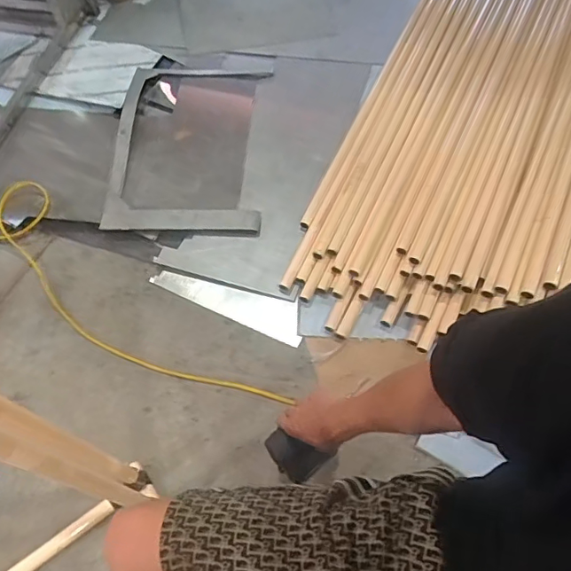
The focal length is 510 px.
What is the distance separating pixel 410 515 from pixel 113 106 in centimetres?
132.9

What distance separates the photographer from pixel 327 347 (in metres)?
1.125

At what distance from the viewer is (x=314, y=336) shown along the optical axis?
1146 millimetres

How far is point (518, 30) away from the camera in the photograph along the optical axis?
5.097 ft

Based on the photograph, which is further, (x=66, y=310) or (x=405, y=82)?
(x=405, y=82)

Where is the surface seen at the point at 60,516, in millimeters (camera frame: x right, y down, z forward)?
(-453, 465, 1029)

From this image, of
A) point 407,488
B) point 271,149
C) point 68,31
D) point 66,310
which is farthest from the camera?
point 68,31

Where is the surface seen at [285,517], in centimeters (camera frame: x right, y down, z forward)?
(0.0, 23.9, 52.7)

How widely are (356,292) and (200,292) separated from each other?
368 mm

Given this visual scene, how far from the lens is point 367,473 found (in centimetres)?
102.1

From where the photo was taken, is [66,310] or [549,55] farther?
[549,55]

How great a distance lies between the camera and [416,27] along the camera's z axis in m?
1.651

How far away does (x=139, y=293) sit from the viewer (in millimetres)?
1220

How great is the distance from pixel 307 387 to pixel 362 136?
0.685 m

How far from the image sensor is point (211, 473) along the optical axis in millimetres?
1010

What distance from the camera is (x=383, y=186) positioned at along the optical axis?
1.300 meters

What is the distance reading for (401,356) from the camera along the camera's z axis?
1.096m

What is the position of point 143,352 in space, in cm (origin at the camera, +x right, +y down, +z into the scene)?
(-32.0, 15.0, 114.7)

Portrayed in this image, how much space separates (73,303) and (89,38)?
0.929m

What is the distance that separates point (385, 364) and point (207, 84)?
0.992 metres

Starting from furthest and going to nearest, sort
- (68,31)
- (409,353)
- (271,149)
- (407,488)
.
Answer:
(68,31), (271,149), (409,353), (407,488)

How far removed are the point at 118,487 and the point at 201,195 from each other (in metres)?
0.743

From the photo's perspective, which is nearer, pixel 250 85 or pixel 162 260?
pixel 162 260
